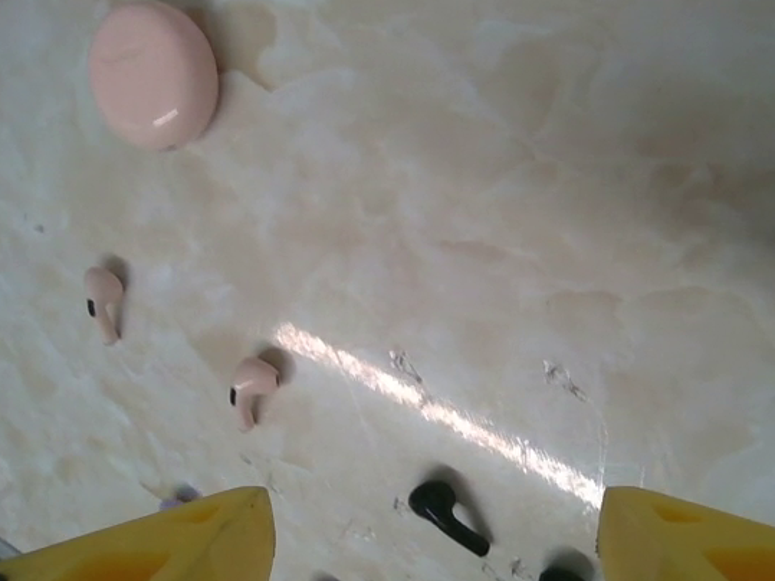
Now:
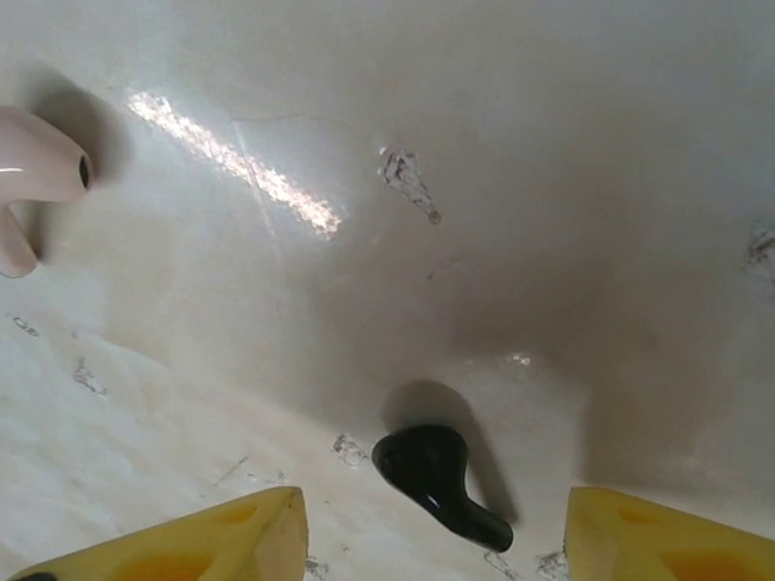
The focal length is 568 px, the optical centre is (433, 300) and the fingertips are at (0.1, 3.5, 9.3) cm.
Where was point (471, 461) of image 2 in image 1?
[461, 504]
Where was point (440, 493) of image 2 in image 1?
[440, 516]
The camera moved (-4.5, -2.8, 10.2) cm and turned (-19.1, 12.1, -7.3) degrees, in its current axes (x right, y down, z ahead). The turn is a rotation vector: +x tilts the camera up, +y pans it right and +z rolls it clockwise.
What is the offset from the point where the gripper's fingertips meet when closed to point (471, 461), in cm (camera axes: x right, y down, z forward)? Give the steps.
Same point in image 1: (461, 504)
Lens distortion: small
Without the rotation = (461, 504) rotated by (19.1, -12.1, 7.3) degrees = (328, 302)
Disparity in y = 302 - 461 = -159 px
Pixels from centre = 302 - 300 = 2 px
Depth = (focal length · move down - pixels from centre · move ahead) / disparity = (568 · (-2.8) - 2 · 10.2) / (-159) = (-1590.4 - 20.4) / (-159) = -1610.8 / (-159) = 10.1 cm
Right of the camera = (x - centre x) · depth / focal length = (471 - 433) · 10.1 / 568 = 0.7 cm
Down from the camera = (y - centre y) · depth / focal length = (461 - 300) · 10.1 / 568 = 2.9 cm
From the fingertips = (right, down, depth) - fingertips = (0.7, 2.9, 10.1) - (0.1, 3.5, 9.3) = (0.6, -0.6, 0.8) cm
Between the fingers? maybe
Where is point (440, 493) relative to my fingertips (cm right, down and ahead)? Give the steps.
Same point in image 1: (440, 516)
Lens distortion: small
Without the rotation = (440, 516) rotated by (19.1, -12.1, 7.3) degrees = (306, 311)
Disparity in y = 311 - 493 = -182 px
Pixels from centre = 311 - 300 = 11 px
Depth = (focal length · move down - pixels from centre · move ahead) / disparity = (568 · (-2.8) - 11 · 10.2) / (-182) = (-1590.4 - 112.2) / (-182) = -1702.6 / (-182) = 9.4 cm
Right of the camera = (x - centre x) · depth / focal length = (440 - 433) · 9.4 / 568 = 0.1 cm
Down from the camera = (y - centre y) · depth / focal length = (493 - 300) · 9.4 / 568 = 3.2 cm
From the fingertips = (right, down, depth) - fingertips = (0.1, 3.2, 9.4) - (0.1, 3.5, 9.3) = (0.0, -0.3, 0.1) cm
Between the fingers? yes
